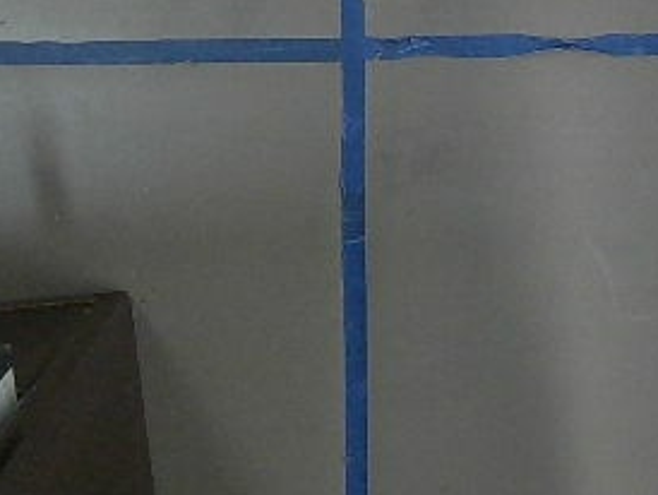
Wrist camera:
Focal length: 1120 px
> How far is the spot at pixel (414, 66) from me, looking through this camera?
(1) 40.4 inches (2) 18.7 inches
2
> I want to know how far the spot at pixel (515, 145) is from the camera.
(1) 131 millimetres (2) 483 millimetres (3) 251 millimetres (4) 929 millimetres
2
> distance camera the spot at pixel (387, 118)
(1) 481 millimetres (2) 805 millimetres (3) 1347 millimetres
1
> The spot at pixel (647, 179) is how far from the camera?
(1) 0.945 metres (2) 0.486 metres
2
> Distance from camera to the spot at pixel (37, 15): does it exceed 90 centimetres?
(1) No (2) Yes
1
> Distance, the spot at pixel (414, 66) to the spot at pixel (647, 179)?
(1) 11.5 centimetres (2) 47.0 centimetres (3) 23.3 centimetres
1
